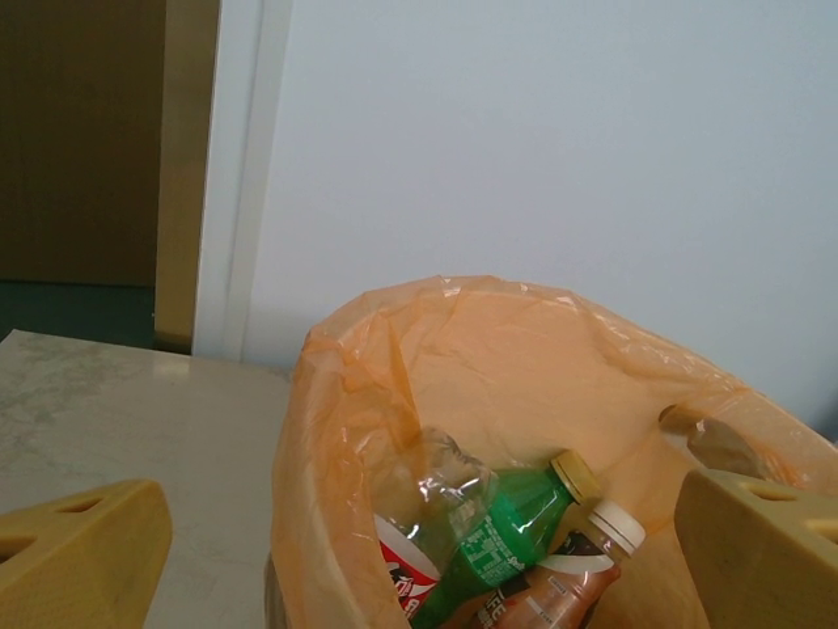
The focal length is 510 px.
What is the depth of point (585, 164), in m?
0.585
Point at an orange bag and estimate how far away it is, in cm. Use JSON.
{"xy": [528, 372], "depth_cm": 32.5}
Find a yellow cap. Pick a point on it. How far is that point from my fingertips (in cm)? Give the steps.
Where the fingertips would meet: at (418, 497), depth: about 9.4 cm
Yellow cap: at (571, 468), depth: about 32.6 cm
Ahead = object depth - fingertip depth = 32.6 - 9.4 = 23.2 cm
Right of the fingertips: about 10.0 cm
Down from the fingertips: about 6.6 cm
Total distance = sqrt(ahead^2 + right^2 + down^2) = sqrt(23.2^2 + 10.0^2 + 6.6^2) = 26.1 cm
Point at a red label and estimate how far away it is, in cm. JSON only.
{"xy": [414, 583], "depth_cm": 27.7}
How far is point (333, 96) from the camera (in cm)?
52.7
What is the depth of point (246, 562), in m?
0.426
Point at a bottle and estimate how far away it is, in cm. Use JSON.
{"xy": [554, 595], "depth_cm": 30.1}
